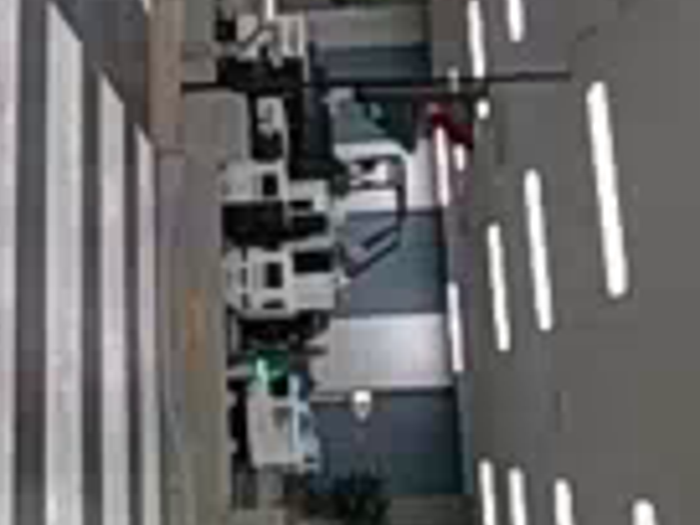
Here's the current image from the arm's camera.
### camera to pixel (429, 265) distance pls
1445.1 centimeters

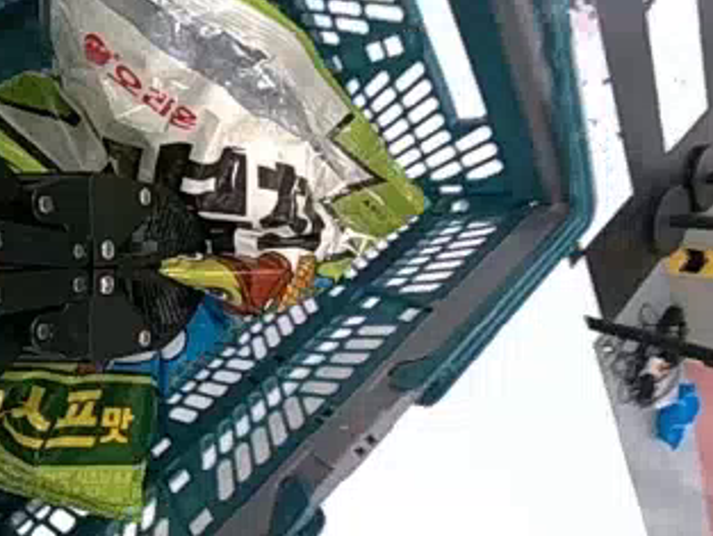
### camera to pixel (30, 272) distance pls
14.4 centimeters

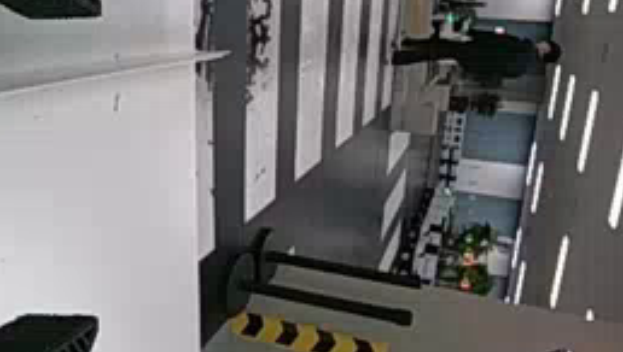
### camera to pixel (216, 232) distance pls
240.3 centimeters

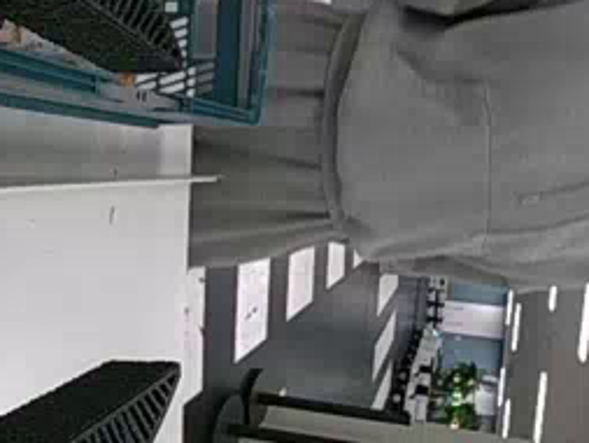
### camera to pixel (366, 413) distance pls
271.5 centimeters

